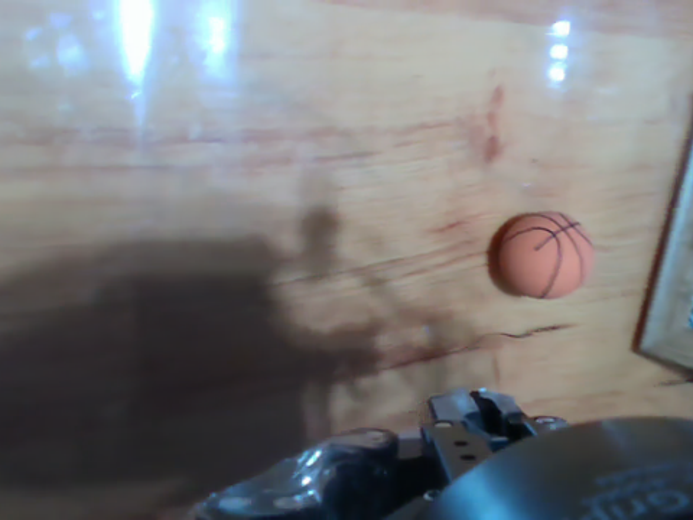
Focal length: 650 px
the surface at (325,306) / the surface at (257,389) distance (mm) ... 71
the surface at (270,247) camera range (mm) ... 420
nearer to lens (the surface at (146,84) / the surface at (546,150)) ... surface at (146,84)
